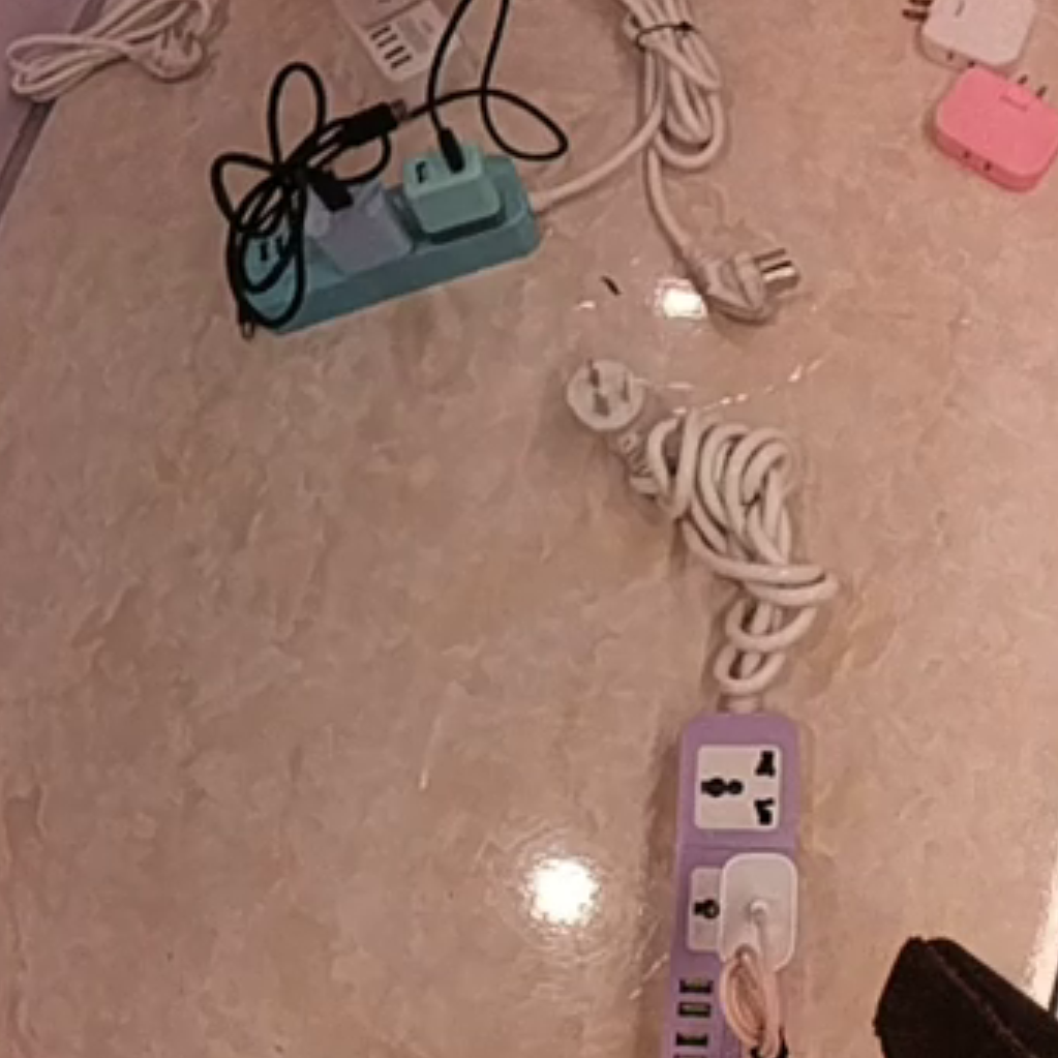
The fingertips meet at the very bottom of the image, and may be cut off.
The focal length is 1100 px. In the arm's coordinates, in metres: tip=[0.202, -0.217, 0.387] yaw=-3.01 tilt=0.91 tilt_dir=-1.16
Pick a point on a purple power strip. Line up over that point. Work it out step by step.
Purple power strip: at (736, 758)
Spot straight below the gripper: (712, 933)
Gap right in the image ~ 0.015 m
Gap up in the image ~ 0.070 m
Image right, in the arm's axes = (cos(yaw), sin(yaw)) = (cos(-3.01), sin(-3.01)) = (-0.991, -0.131)
Image up, in the arm's axes = (-sin(yaw), cos(yaw)) = (0.131, -0.991)
Move = gap right * image right + gap up * image up = 0.015 * (-0.991, -0.131) + 0.070 * (0.131, -0.991) = (-0.006, -0.071) m
New position = tip + move = (0.202, -0.217) + (-0.006, -0.071) = (0.196, -0.288) m
Length of the move = sqrt((-0.006)**2 + (-0.071)**2) = 0.071 m
Lined up to begin with (within 0.02 m)? 0.071 >= 0.02, so no
